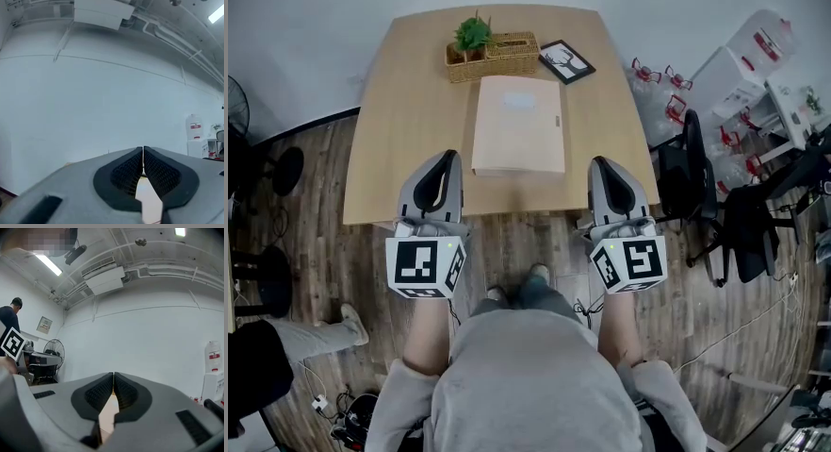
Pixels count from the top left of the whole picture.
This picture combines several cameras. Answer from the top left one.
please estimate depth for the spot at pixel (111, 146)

104.1cm.

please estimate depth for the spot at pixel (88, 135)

103.8cm.

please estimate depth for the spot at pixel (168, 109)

125.7cm.

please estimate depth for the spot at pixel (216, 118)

146.2cm.

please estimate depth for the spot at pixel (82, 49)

126.6cm.

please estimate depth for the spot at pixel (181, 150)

112.4cm.

